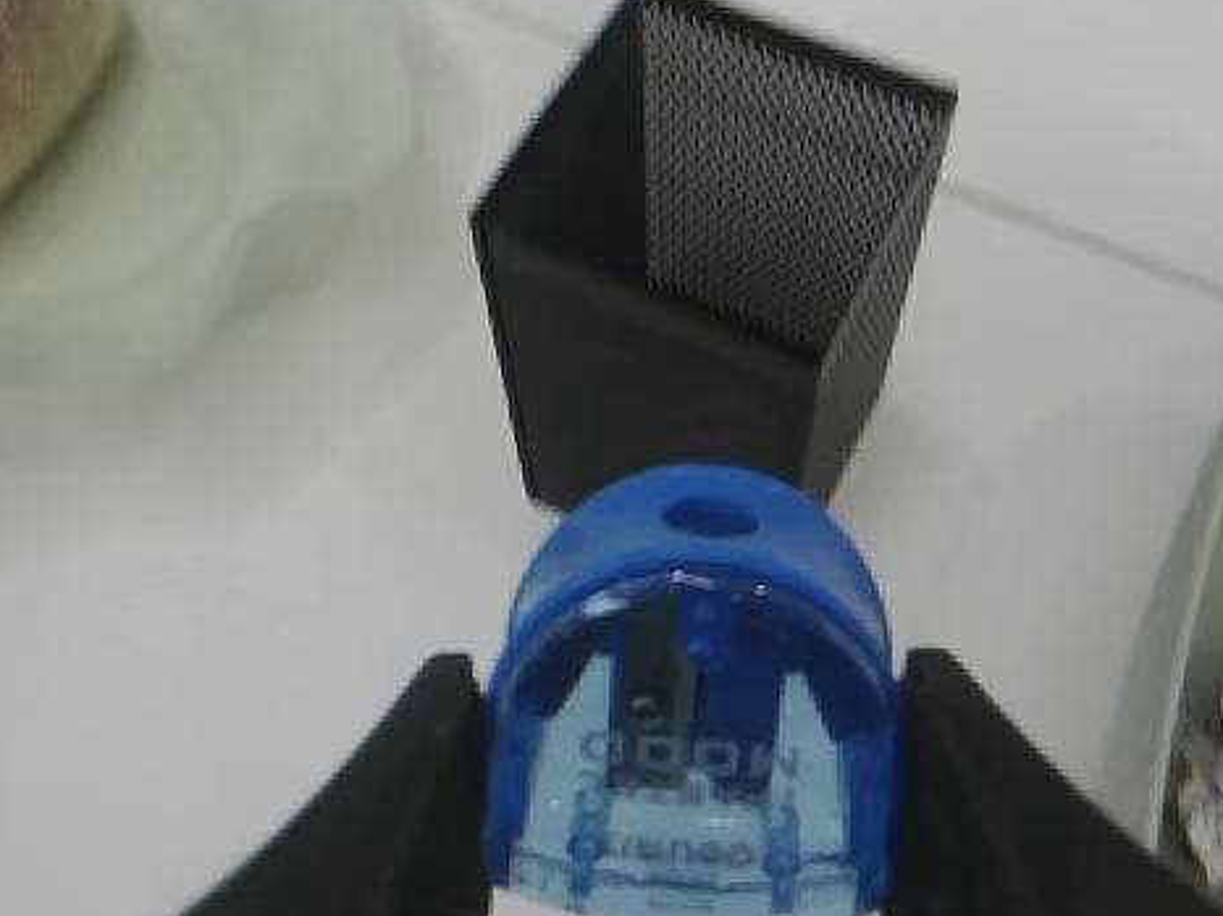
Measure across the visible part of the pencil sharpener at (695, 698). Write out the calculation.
Physical size ≈ 3.4 cm
Opposite edges: (489, 698), (898, 698)
Size in the image = 898 - 489 = 409 px
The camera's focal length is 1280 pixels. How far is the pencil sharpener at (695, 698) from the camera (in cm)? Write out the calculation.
Distance from the camera = focal length × physical size / size in the image = 1280 × 3.4 / 409 = 10.6 cm
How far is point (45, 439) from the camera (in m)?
0.341
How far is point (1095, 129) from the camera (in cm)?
39.7
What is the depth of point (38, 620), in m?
0.316
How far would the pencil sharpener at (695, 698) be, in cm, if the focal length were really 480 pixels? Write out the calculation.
Distance from the camera = focal length × physical size / size in the image = 480 × 3.4 / 409 = 4.0 cm
